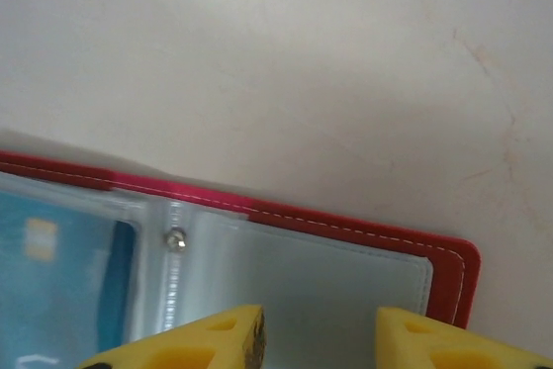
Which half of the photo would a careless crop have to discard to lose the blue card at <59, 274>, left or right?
left
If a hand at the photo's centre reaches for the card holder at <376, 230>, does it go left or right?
right
